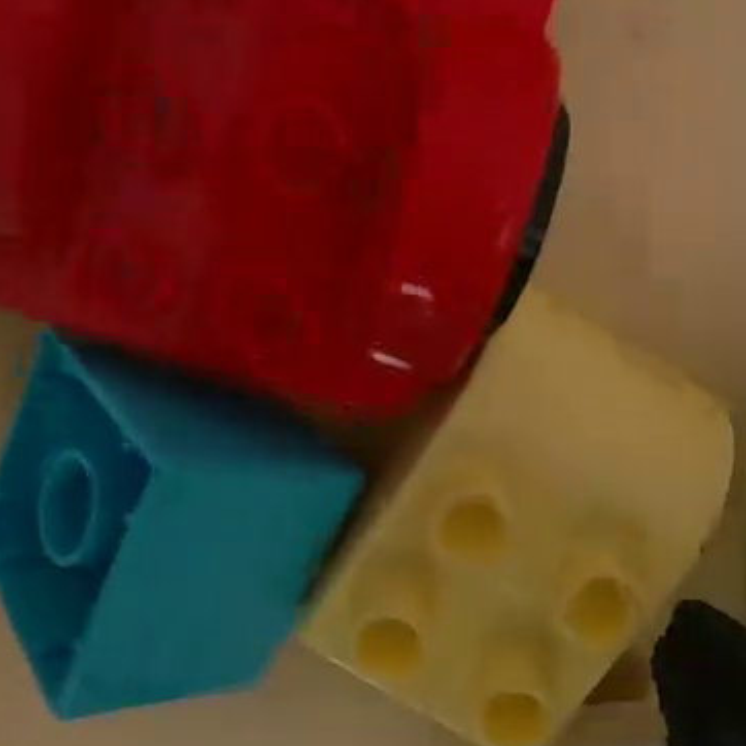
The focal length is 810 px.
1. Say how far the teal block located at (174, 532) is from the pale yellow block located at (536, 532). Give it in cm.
4.0 cm.
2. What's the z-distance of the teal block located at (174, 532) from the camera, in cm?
8.4 cm.
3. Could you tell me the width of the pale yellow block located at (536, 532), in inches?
1.3 in.
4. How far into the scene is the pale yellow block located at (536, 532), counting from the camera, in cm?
9.0 cm.
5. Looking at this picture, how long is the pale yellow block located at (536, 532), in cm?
5.1 cm.
